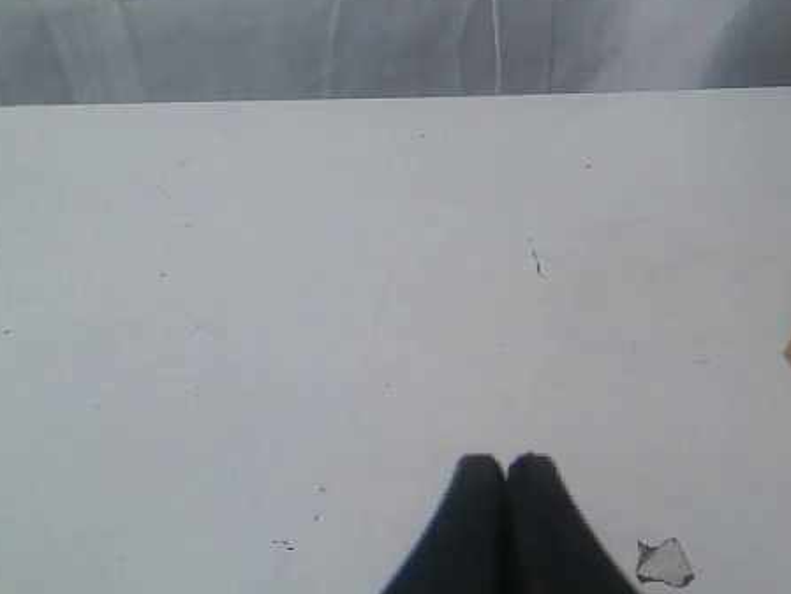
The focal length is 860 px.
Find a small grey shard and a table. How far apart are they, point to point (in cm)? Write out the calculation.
Small grey shard: at (663, 564), depth ~ 31.9 cm
Table: at (286, 256), depth ~ 50.0 cm
Gap across the image ~ 21.7 cm
Depth gap = 50.0 - 31.9 = 18.1 cm
Straight-line distance = sqrt(gap across the image**2 + depth gap**2) = sqrt(21.7**2 + 18.1**2) = 28.3 cm
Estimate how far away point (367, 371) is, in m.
0.412
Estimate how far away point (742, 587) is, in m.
0.311
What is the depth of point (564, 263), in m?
0.498
